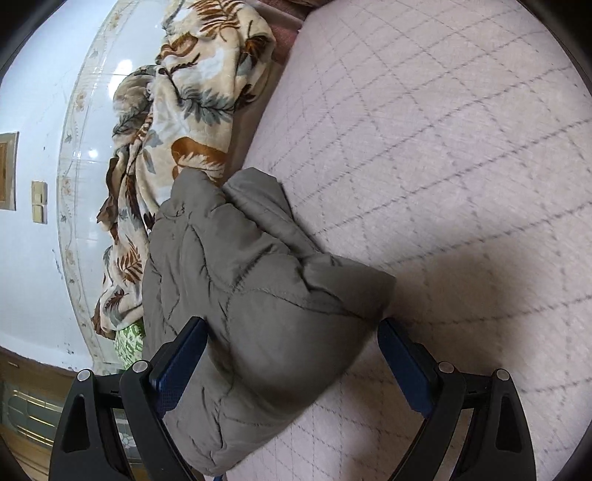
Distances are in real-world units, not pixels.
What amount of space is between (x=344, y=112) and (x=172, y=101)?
33.1cm

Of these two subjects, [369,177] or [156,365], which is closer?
[156,365]

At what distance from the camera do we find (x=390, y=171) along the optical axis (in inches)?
4.68

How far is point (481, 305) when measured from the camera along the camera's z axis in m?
0.070

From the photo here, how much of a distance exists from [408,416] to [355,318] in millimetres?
66

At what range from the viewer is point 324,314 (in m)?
0.102

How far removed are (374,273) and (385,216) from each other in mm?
34

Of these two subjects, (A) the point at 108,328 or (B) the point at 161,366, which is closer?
(B) the point at 161,366

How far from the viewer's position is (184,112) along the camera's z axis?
292 mm

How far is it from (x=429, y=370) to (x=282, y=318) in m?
0.068

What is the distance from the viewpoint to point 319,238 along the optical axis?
0.170m

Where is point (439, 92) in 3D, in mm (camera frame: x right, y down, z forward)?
(85, -94, 86)

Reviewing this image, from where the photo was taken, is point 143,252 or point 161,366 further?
point 143,252

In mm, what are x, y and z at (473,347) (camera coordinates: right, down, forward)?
(78, 40, 69)

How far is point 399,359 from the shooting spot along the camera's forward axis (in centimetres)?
8.1

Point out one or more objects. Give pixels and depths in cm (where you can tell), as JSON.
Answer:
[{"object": "leaf-patterned plush blanket", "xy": [192, 104], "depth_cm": 28.9}, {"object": "glossy white tiled wall", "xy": [33, 259]}, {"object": "floral border strip", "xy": [69, 207]}]

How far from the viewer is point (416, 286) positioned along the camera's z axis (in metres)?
0.101

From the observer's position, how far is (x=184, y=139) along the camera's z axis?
0.328 metres
